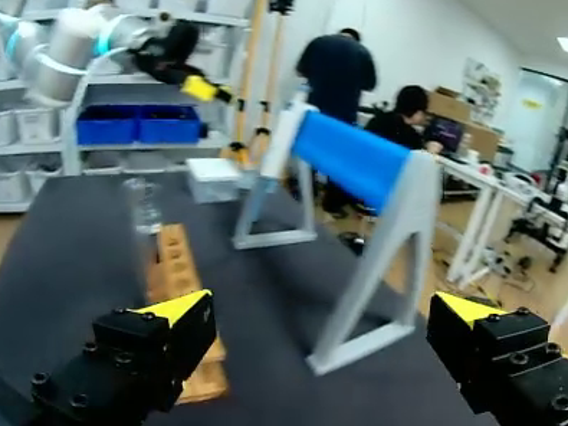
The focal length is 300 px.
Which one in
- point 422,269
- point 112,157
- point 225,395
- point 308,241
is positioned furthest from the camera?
point 112,157

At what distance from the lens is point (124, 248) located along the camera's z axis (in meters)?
0.498

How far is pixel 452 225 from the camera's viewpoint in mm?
2607

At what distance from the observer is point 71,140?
1551 millimetres

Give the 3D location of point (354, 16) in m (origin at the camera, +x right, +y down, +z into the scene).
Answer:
(0.637, -1.905, 2.449)

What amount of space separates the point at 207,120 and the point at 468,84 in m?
3.563

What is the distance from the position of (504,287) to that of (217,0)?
2766mm

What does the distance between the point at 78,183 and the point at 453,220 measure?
9.968 ft

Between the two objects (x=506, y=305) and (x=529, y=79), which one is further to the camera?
(x=529, y=79)

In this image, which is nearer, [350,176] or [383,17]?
[350,176]

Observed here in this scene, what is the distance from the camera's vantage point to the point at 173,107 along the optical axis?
7.185 ft

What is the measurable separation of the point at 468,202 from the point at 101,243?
3.800 m

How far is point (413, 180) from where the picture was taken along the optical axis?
0.254 meters

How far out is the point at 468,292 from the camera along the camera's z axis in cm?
168.0

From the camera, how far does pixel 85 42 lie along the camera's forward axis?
0.376 metres

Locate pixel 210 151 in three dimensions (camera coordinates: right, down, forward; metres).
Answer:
(-0.609, -0.490, 2.411)

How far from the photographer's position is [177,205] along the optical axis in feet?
2.216

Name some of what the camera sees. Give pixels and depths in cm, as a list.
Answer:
- rack (176, 265): 36.1 cm
